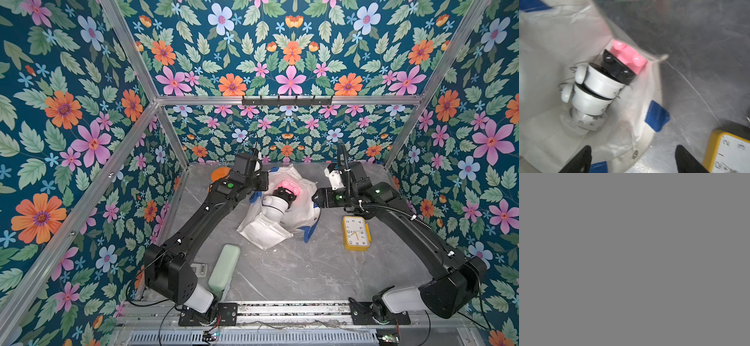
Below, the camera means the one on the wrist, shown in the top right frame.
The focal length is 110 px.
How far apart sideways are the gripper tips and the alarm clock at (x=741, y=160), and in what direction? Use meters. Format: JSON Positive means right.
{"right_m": 0.226}
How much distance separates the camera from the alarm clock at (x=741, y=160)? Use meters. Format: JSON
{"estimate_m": 0.215}
